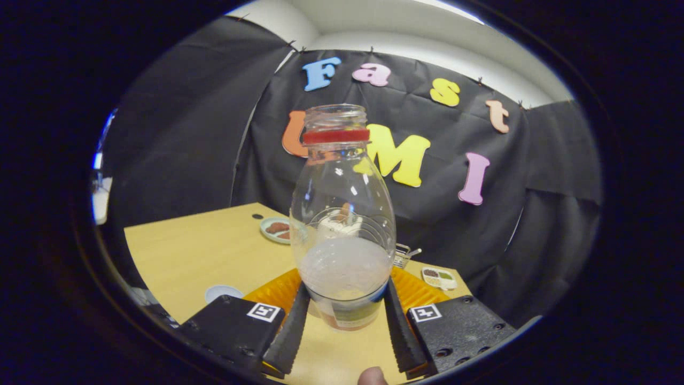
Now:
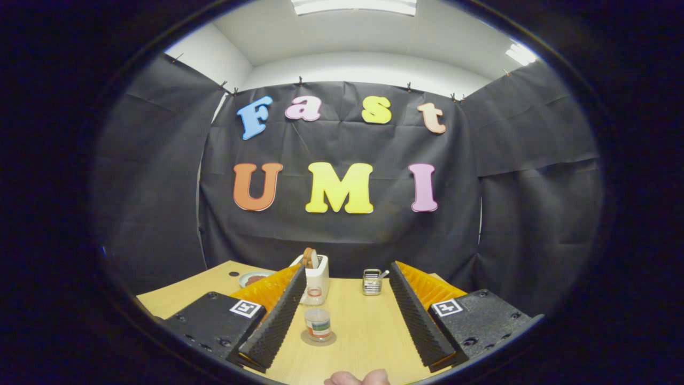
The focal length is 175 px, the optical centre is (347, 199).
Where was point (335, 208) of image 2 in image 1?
[383, 173]
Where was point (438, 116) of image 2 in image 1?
[504, 116]
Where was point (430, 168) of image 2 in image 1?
[486, 162]
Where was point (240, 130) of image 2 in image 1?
[303, 82]
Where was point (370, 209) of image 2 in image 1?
[417, 184]
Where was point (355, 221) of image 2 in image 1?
[399, 192]
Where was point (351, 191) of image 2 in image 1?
[404, 160]
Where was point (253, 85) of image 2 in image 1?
[321, 47]
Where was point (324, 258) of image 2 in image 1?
[359, 218]
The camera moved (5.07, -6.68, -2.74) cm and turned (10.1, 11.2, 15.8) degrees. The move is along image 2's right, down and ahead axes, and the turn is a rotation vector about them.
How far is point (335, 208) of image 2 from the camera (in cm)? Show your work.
Match in image 1: (383, 173)
Lens distortion: small
Corrected for the turn = (383, 173) rotated by (-10.1, -11.2, -15.8) degrees = (344, 200)
Disparity in x = 344 − 335 = 9 px, too small to triangulate
Estimated depth ≈ 91.4 cm
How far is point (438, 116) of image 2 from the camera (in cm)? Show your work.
Match in image 1: (504, 116)
Lens distortion: too large to triangulate
Estimated depth ≈ 99.0 cm
